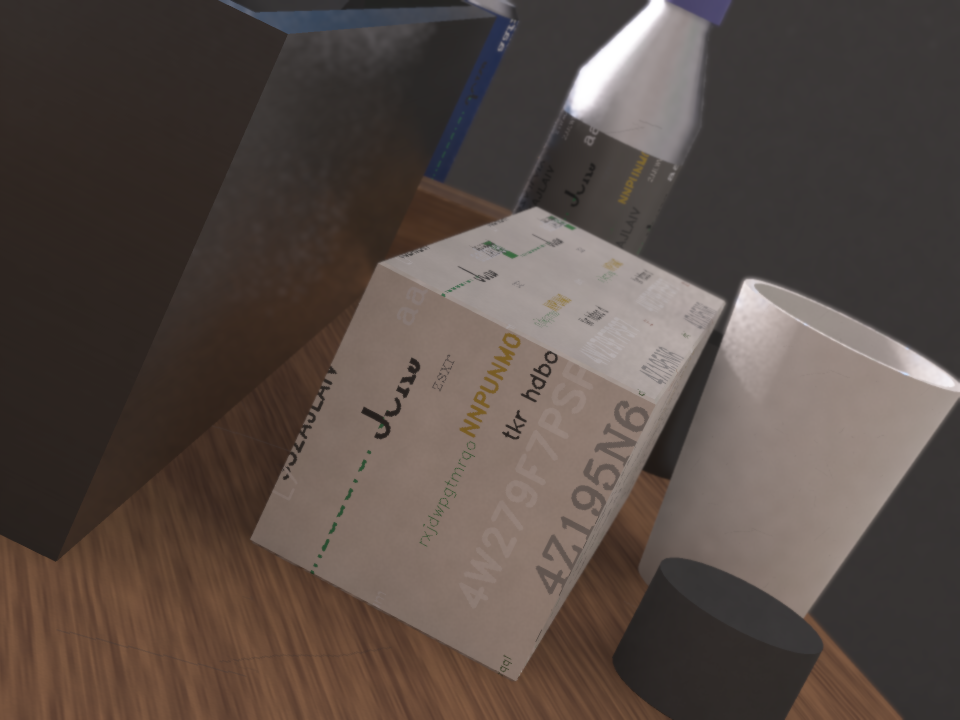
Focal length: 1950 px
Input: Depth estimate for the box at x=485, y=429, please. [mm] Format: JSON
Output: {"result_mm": 450}
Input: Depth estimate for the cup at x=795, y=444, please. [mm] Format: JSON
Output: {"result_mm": 548}
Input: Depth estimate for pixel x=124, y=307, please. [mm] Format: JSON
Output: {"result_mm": 394}
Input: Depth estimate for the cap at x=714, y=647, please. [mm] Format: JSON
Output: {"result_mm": 477}
